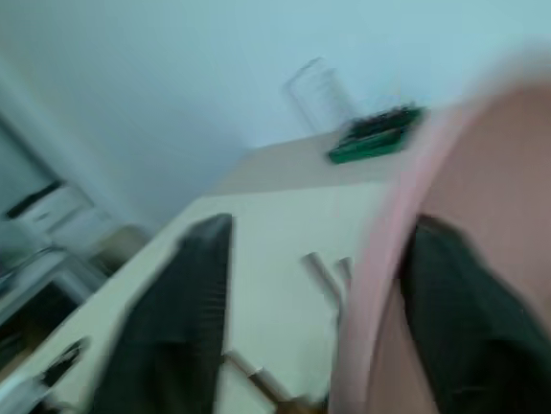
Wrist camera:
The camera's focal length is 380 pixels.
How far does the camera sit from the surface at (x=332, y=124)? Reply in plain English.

It's about 80.3 cm away.

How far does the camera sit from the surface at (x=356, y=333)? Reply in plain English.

Roughly 7.7 cm from the viewpoint.

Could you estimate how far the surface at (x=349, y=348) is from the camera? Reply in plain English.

Close to 7.8 cm.

